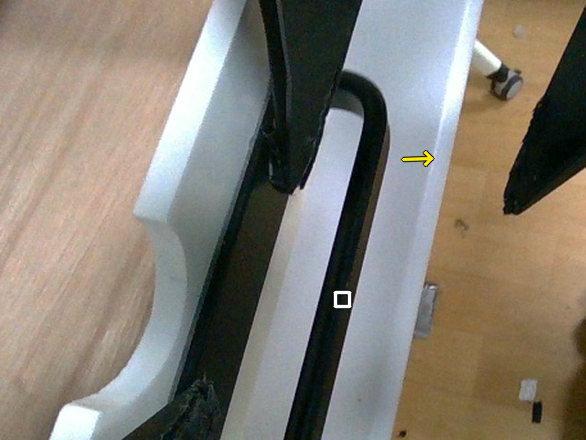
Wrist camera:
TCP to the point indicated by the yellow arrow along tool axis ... 24 cm.
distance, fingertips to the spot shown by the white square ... 4 cm.
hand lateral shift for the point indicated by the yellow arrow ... Right by 3 cm.
